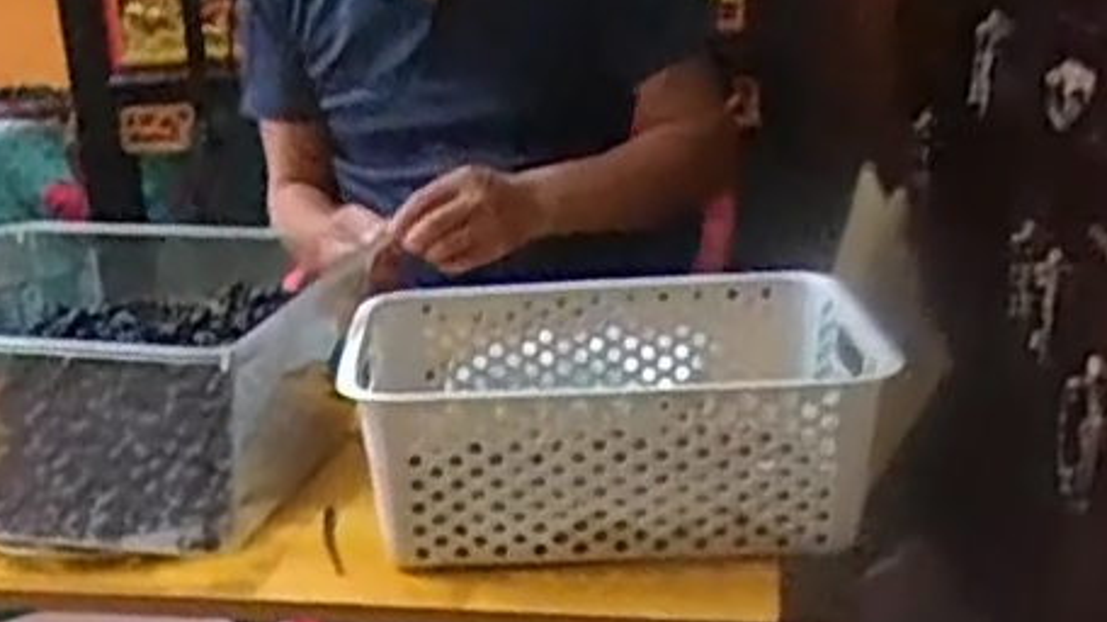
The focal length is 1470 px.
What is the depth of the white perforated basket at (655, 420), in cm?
90.5
